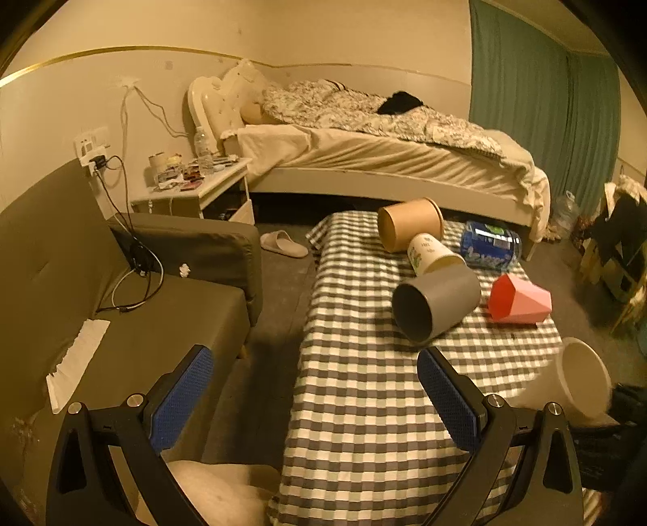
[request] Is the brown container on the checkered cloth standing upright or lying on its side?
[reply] Lying on its side
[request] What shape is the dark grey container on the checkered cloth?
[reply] A cylinder
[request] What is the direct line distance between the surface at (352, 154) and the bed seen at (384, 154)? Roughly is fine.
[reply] 0.16 m
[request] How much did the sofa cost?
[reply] The photo doesn't show what the sofa cost, so I can't tell.
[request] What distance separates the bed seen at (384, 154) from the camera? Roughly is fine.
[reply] 1.08 m
